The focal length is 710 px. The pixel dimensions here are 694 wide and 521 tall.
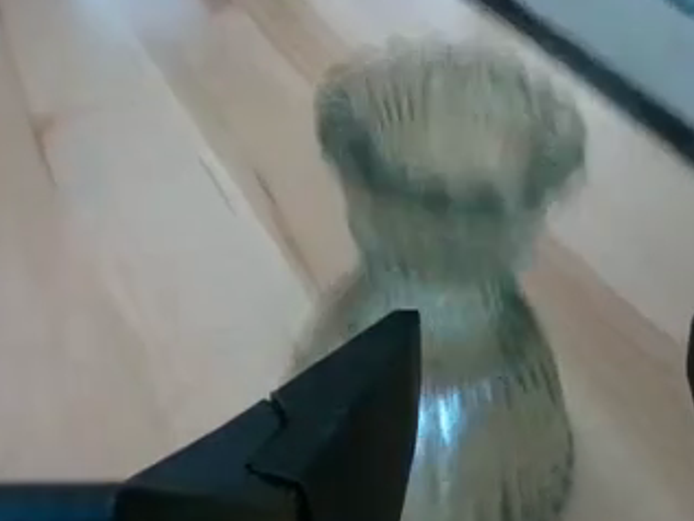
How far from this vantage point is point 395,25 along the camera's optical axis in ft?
0.987

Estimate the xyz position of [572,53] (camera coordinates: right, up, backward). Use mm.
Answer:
(95, 88, -284)

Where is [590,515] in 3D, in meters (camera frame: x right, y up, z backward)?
(0.053, -0.056, -0.151)

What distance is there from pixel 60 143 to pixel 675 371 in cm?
19.8

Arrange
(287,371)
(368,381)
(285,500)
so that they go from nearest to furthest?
1. (285,500)
2. (368,381)
3. (287,371)

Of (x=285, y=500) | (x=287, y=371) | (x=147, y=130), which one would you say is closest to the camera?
(x=285, y=500)

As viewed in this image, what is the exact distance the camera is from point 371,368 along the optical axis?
0.085 metres

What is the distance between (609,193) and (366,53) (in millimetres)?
116

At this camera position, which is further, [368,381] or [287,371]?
[287,371]

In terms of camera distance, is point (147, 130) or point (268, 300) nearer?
point (268, 300)

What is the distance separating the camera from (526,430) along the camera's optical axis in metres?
0.143

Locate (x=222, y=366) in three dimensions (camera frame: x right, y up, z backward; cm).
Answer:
(-2.9, -2.5, -18.2)

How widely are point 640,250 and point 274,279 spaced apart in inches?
4.27

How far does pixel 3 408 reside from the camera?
0.177 meters

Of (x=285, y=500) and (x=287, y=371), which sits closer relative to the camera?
(x=285, y=500)

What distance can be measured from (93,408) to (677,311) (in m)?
0.150

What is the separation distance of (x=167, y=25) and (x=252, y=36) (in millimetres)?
34

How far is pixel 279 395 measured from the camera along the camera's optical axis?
8.0cm

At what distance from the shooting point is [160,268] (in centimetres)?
20.5

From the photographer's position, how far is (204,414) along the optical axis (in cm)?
17.3

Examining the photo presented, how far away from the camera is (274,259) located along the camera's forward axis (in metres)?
0.207

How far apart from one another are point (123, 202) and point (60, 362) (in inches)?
2.21

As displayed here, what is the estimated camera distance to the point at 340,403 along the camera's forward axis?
0.250ft
